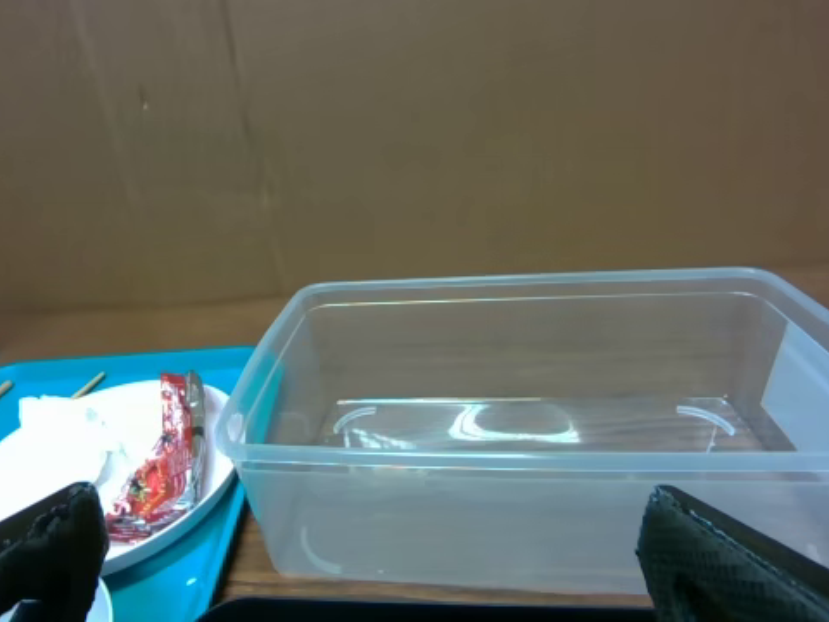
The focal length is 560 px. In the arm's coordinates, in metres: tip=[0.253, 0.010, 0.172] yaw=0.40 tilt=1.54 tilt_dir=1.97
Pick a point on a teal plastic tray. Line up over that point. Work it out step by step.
Teal plastic tray: at (161, 590)
Where the gripper would land: below the image
Offset right in the image: about -0.134 m
Offset up in the image: about 0.135 m
Image right, in the arm's axes = (cos(yaw), sin(yaw)) = (cos(0.40), sin(0.40)) = (0.921, 0.389)
Image up, in the arm's axes = (-sin(yaw), cos(yaw)) = (-0.389, 0.921)
Move = offset right * image right + offset up * image up = -0.134 * (0.921, 0.389) + 0.135 * (-0.389, 0.921) = (-0.176, 0.072) m
Goal = tip + move = (0.253, 0.010) + (-0.176, 0.072) = (0.077, 0.082) m
Distance to move = sqrt((-0.176)^2 + 0.072^2) = 0.190 m
Lined up before moving (within 0.02 m)? 0.190 >= 0.02, so no
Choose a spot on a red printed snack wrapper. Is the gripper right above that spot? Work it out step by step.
Red printed snack wrapper: at (158, 498)
Where the gripper would land: below the image
Offset right in the image: about -0.151 m
Offset up in the image: about 0.189 m
Image right, in the arm's axes = (cos(yaw), sin(yaw)) = (cos(0.40), sin(0.40)) = (0.921, 0.389)
Image up, in the arm's axes = (-sin(yaw), cos(yaw)) = (-0.389, 0.921)
Move = offset right * image right + offset up * image up = -0.151 * (0.921, 0.389) + 0.189 * (-0.389, 0.921) = (-0.213, 0.115) m
Goal = tip + move = (0.253, 0.010) + (-0.213, 0.115) = (0.040, 0.125) m
Distance to move = sqrt((-0.213)^2 + 0.115^2) = 0.242 m
Lined up (within 0.02 m)? 0.242 >= 0.02, so no
